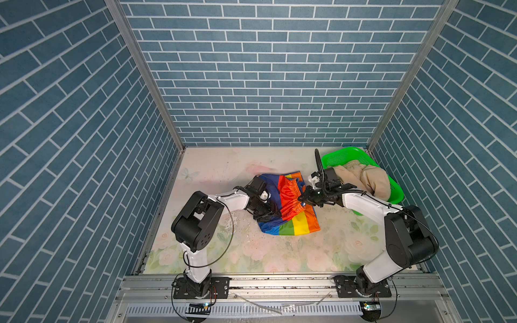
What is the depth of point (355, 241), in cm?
87.4
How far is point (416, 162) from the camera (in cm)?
89.4
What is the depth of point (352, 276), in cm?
77.3
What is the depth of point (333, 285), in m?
0.77
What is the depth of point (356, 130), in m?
1.20
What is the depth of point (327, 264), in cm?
81.3
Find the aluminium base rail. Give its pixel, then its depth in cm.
(431, 288), 76.5 cm
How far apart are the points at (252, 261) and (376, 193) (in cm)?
63.0
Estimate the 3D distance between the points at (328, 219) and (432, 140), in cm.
53.9
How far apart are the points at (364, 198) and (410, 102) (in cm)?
65.9
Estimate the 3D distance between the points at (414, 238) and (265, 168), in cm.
77.9
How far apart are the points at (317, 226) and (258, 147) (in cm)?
62.0
